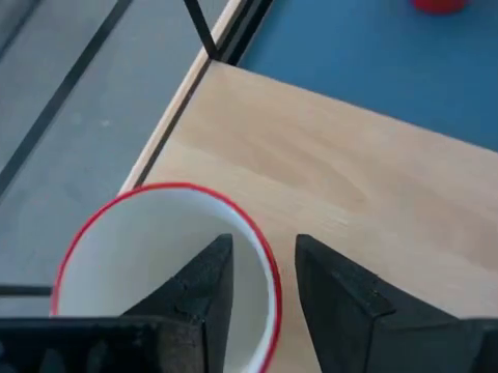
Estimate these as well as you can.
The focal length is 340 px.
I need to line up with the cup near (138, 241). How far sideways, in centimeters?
Around 5.0 cm to the left.
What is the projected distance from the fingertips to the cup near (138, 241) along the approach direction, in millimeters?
About 27 mm, forward only.
